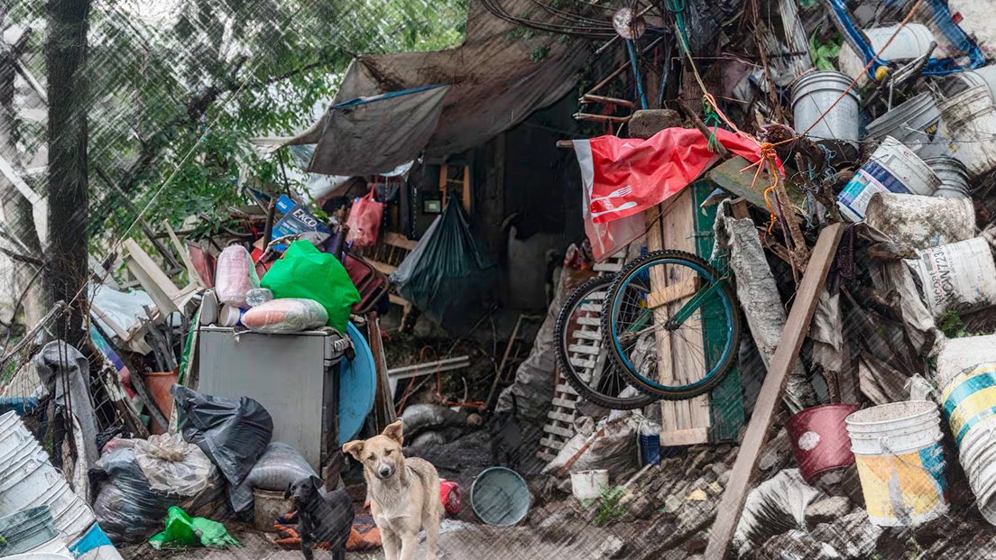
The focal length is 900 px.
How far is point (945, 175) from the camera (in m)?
5.578
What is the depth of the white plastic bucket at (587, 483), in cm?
577.7
